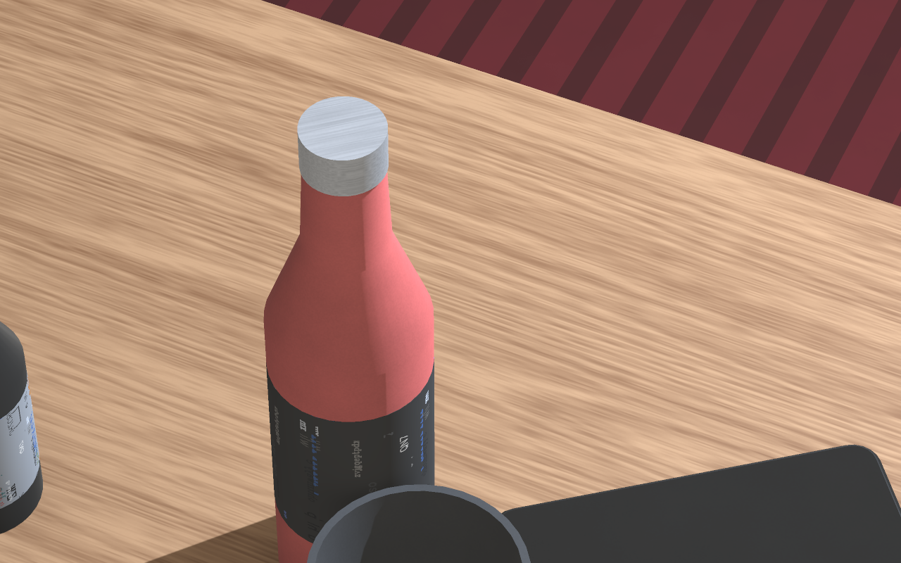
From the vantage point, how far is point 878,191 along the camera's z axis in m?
2.57

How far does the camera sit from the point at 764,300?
1.32 meters

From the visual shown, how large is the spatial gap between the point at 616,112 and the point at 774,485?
140.7cm

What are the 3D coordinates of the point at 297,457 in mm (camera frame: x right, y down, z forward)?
(-55, 63, 1150)

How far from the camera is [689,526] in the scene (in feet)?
4.03

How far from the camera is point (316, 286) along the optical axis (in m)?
1.09

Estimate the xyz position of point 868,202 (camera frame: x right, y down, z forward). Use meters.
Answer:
(0.177, -0.034, 1.355)

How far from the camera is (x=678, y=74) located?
8.732 ft

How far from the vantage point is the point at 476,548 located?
1161 millimetres

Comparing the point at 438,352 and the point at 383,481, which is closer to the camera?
the point at 383,481

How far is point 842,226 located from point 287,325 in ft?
1.07

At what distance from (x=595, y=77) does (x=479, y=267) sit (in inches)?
52.92

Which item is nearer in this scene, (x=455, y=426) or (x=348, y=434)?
(x=348, y=434)

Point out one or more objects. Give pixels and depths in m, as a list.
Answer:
- bottle (345, 335): 1.099 m

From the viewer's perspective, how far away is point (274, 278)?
1325 millimetres

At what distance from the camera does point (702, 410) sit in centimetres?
127.8

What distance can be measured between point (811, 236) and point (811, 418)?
99mm

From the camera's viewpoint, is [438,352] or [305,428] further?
[438,352]
